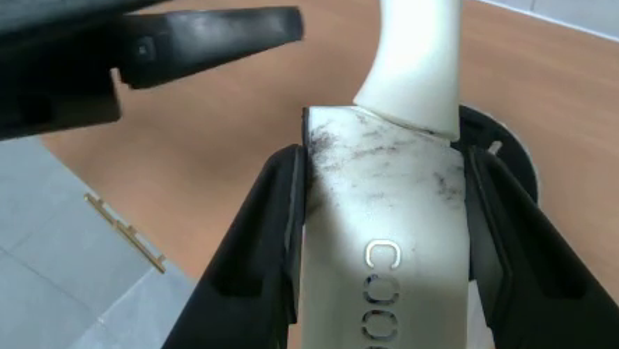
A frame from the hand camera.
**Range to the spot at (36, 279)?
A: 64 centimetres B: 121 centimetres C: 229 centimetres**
B: 121 centimetres

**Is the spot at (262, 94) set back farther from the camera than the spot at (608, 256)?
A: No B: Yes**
B: Yes

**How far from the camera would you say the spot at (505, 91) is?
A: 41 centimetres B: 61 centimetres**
B: 61 centimetres

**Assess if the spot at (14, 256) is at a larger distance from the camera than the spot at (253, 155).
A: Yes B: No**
A: Yes

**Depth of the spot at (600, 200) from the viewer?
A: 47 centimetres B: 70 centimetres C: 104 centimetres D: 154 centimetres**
A: 47 centimetres

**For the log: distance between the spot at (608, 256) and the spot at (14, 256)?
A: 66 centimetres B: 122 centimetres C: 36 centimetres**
B: 122 centimetres

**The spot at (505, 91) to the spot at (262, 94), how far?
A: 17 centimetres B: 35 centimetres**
B: 35 centimetres

